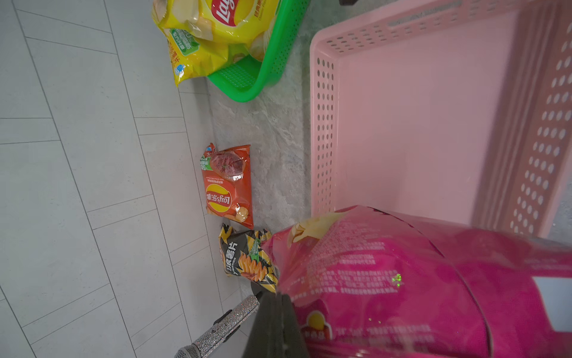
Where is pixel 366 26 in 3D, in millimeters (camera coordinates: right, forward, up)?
(108, 247, 184)

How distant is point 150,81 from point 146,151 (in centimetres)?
15.6

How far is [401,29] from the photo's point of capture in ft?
0.842

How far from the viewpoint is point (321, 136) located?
328 millimetres

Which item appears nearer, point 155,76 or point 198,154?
point 155,76

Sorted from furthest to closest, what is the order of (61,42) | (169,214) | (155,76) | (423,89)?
(169,214)
(155,76)
(61,42)
(423,89)

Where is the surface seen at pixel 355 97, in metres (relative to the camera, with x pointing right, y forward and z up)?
(0.128, 0.335, 0.139)

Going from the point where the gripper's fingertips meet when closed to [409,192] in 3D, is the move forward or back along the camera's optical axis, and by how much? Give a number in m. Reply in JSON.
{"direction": "forward", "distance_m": 0.225}

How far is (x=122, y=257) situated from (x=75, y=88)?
13.75 inches

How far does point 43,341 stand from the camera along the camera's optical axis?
0.385 metres

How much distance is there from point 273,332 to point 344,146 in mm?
342

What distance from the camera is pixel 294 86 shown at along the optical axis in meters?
0.395

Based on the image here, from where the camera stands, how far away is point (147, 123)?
48.5 cm

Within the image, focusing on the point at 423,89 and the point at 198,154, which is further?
the point at 198,154

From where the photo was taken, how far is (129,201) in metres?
0.475

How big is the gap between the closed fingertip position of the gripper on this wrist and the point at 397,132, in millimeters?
310

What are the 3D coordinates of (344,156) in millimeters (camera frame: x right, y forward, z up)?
(120, 371, 51)

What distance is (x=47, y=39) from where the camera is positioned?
35.0cm

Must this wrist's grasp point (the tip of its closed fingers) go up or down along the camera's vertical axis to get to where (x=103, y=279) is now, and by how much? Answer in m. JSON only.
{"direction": "down", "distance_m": 0.148}

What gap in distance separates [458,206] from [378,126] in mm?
158

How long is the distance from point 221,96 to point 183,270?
48.2 centimetres

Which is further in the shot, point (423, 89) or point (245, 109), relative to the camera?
point (245, 109)

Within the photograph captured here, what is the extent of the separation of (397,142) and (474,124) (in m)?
0.088

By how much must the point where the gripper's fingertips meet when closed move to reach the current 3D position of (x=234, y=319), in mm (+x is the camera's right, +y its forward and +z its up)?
(-104, 375, -242)

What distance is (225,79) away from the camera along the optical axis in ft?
1.280

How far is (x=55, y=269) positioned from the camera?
388 mm

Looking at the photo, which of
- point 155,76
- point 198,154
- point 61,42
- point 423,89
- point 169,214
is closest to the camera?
point 423,89
